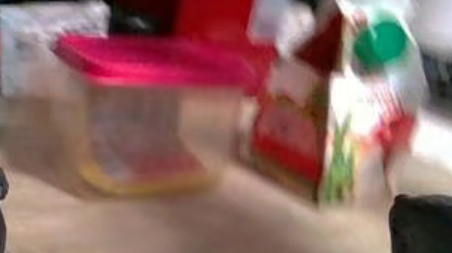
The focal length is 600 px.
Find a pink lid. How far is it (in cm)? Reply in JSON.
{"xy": [120, 60], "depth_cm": 26.3}
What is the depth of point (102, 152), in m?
0.274
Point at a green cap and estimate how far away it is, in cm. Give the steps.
Pixel: (381, 42)
Edges: (369, 27), (392, 60)
Apparent size = √((392 − 369)² + (60 − 27)²) = 40 px
Physical size ≈ 2.1 cm
Distance = focal length × physical size ÷ apparent size = 600 × 2.1 ÷ 40 = 31.5 cm
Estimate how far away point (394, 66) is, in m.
0.312
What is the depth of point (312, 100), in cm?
31.2
